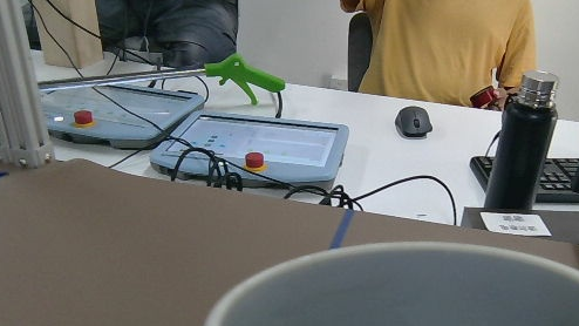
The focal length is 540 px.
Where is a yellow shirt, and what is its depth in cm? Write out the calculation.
Position in the image: (450, 25)
Edges: (371, 18), (534, 39)
Size in the image = sqrt((534 - 371)^2 + (39 - 18)^2) = 164 px
Real size ≈ 47.0 cm
Depth = focal length * real size / size in the image = 540 * 47.0 / 164 = 154.8 cm
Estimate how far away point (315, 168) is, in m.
0.864
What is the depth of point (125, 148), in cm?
92.1
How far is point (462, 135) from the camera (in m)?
1.105
